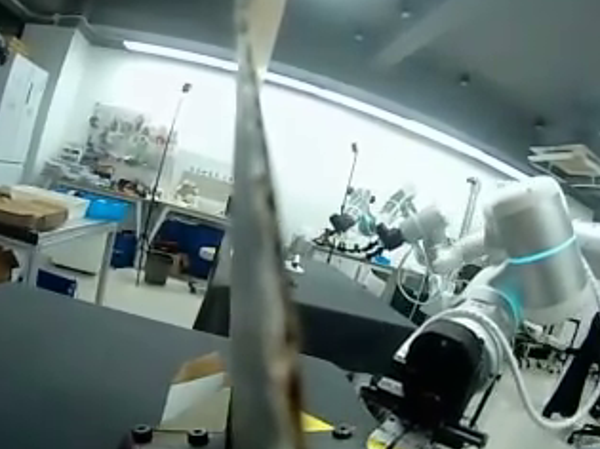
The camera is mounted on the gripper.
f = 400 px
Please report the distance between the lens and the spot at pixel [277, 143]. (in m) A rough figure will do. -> Approximately 4.9 m
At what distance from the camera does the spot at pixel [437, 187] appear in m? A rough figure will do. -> Approximately 5.3 m
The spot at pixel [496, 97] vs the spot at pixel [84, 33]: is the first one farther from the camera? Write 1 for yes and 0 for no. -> 1
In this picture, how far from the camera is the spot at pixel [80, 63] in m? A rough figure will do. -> Approximately 4.0 m
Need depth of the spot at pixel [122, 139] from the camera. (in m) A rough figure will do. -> Approximately 4.4 m
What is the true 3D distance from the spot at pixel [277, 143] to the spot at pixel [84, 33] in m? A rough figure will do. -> Approximately 2.8 m
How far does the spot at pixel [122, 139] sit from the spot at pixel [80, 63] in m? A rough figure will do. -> Approximately 1.1 m
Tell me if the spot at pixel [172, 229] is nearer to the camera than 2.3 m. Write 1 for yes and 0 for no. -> 0
